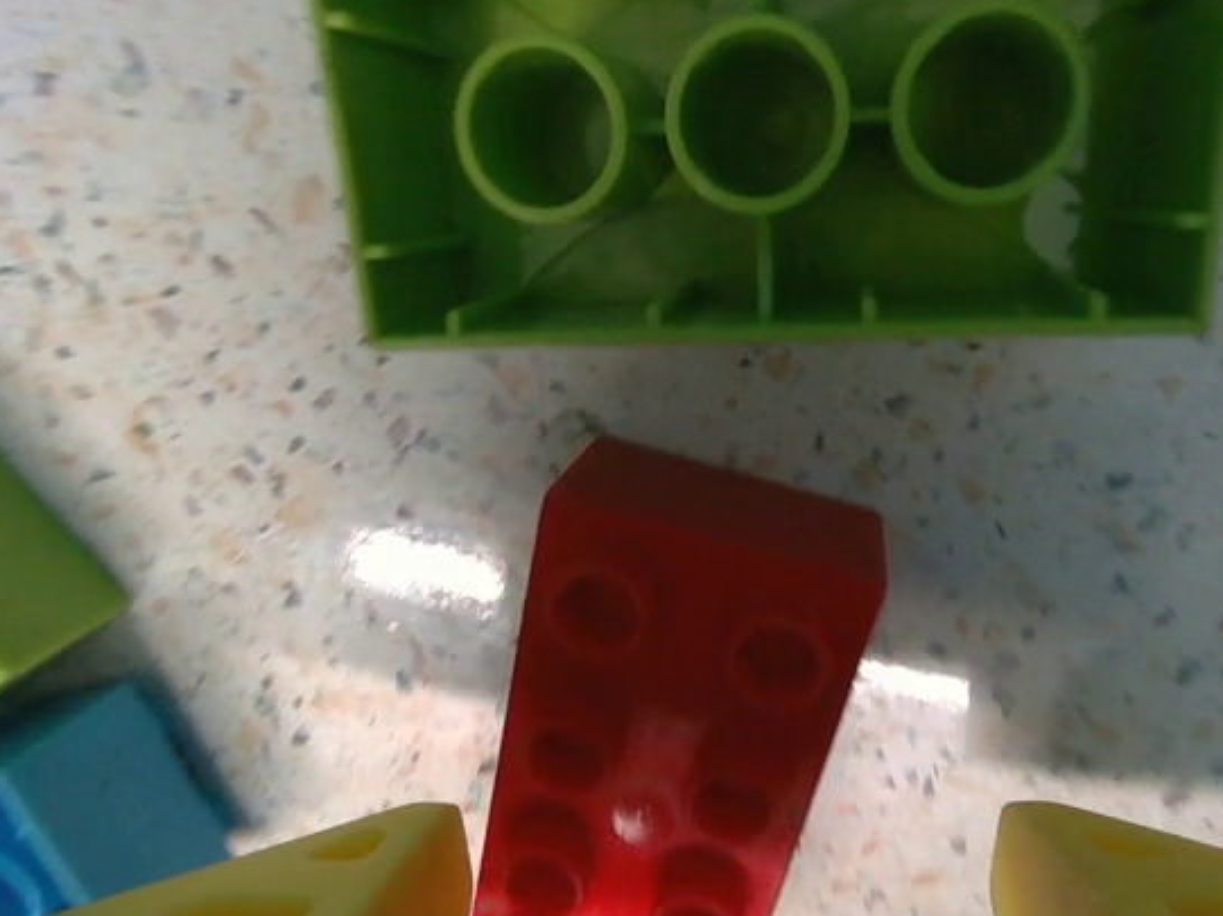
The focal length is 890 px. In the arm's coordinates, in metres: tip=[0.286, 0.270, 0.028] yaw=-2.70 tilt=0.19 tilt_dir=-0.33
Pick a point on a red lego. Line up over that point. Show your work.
Red lego: at (679, 758)
Where the gripper would land: (728, 846)
Offset right in the image ~ -0.004 m
Offset up in the image ~ 0.013 m
Image right, in the arm's axes = (cos(yaw), sin(yaw)) = (cos(-2.70), sin(-2.70)) = (-0.904, -0.427)
Image up, in the arm's axes = (-sin(yaw), cos(yaw)) = (0.427, -0.904)
Move = offset right * image right + offset up * image up = -0.004 * (-0.904, -0.427) + 0.013 * (0.427, -0.904) = (0.009, -0.010) m
Target = tip + move = (0.286, 0.270) + (0.009, -0.010) = (0.295, 0.260) m
Length of the move = sqrt(0.009**2 + (-0.010)**2) = 0.013 m
Lined up already (within 0.02 m)? 0.013 < 0.02, so yes
